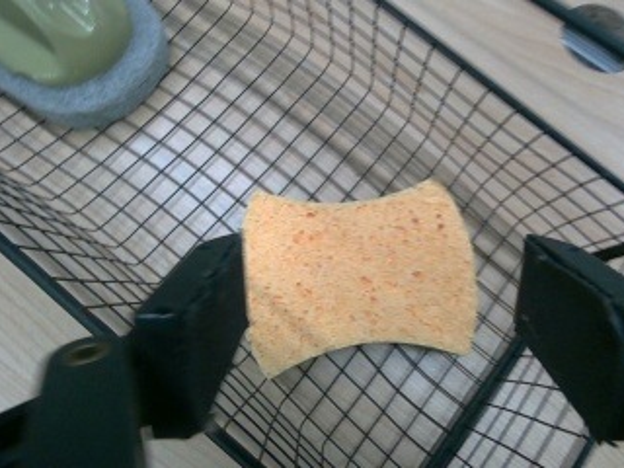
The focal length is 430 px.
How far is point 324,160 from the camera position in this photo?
21.8 centimetres

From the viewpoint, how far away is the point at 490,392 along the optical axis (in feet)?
0.611

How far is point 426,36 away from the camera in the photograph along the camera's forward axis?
0.150 m

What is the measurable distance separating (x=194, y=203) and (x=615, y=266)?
0.711ft

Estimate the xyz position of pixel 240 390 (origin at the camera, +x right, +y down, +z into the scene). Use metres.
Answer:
(-0.031, 0.069, 0.189)

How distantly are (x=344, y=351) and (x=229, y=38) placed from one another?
0.585 feet

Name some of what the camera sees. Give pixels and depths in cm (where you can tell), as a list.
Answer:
- orange sponge (363,272): 17.5 cm
- black wire basket (227,116)

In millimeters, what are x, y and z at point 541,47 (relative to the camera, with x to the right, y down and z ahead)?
(136, -111, 240)

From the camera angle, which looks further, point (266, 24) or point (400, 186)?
point (266, 24)

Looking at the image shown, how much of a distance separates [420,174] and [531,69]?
0.098 metres

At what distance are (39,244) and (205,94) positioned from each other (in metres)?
0.107

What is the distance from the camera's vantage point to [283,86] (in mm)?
230

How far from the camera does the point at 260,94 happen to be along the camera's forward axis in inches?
8.99

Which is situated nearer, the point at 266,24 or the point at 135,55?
the point at 135,55

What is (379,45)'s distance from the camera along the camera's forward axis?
23.6 centimetres

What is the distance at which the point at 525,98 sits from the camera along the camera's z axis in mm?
230

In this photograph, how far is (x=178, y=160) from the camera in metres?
0.219

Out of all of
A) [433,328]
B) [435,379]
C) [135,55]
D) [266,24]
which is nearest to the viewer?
[433,328]
